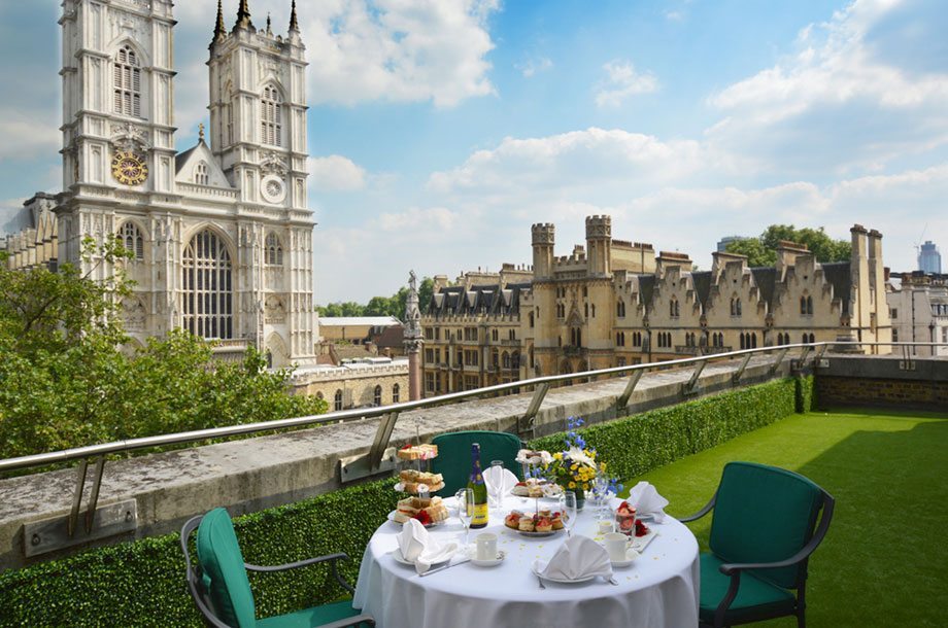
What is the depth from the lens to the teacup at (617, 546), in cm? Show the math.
Opposite edges: (616, 532), (616, 563)
Physical size across the view ≈ 18.0 cm
Apparent size = 563 − 532 = 31 px
Focal length ≈ 610 px
Distance = focal length × physical size ÷ apparent size = 610 × 18.0 ÷ 31 = 354.2 cm
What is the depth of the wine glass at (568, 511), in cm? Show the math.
Opposite edges: (569, 490), (569, 537)
Physical size across the view ≈ 31.8 cm
Apparent size = 537 − 490 = 47 px
Distance = focal length × physical size ÷ apparent size = 610 × 31.8 ÷ 47 = 412.7 cm
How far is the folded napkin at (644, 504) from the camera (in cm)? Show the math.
Opposite edges: (632, 487), (662, 521)
Physical size across the view ≈ 32.1 cm
Apparent size = √((662 − 632)² + (521 − 487)²) = 45 px
Distance = focal length × physical size ÷ apparent size = 610 × 32.1 ÷ 45 = 435.1 cm
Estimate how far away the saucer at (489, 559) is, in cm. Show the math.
Opposite edges: (468, 557), (505, 558)
Physical size across the view ≈ 21.2 cm
Apparent size = √((505 − 468)² + (558 − 557)²) = 37 px
Distance = focal length × physical size ÷ apparent size = 610 × 21.2 ÷ 37 = 349.5 cm
